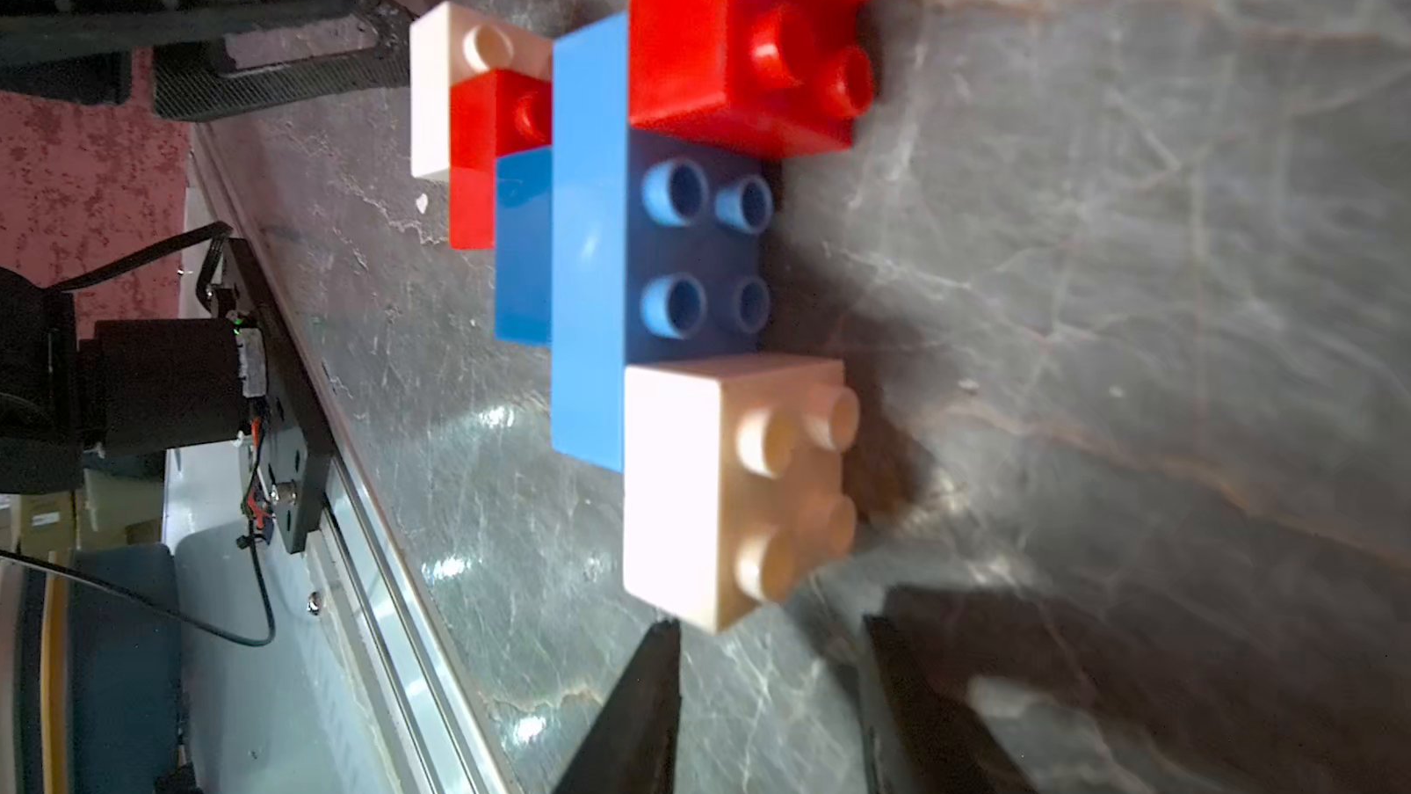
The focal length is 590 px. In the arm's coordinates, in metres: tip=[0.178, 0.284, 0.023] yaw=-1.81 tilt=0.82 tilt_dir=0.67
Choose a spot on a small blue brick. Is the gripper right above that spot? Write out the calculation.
Small blue brick: pixel (528, 167)
Going straight down, the gripper lands at: (813, 631)
Error right in the image: about -0.040 m
Error up in the image: about 0.077 m
Image right, in the arm's axes = (cos(yaw), sin(yaw)) = (cos(-1.81), sin(-1.81)) = (-0.237, -0.972)
Image up, in the arm's axes = (-sin(yaw), cos(yaw)) = (0.972, -0.237)
Move = error right * image right + error up * image up = -0.040 * (-0.237, -0.972) + 0.077 * (0.972, -0.237) = (0.084, 0.021) m
Target = tip + move = (0.178, 0.284) + (0.084, 0.021) = (0.262, 0.305) m
Distance to move = sqrt(0.084^2 + 0.021^2) = 0.087 m
Lined up (within 0.02 m)? 0.087 >= 0.02, so no
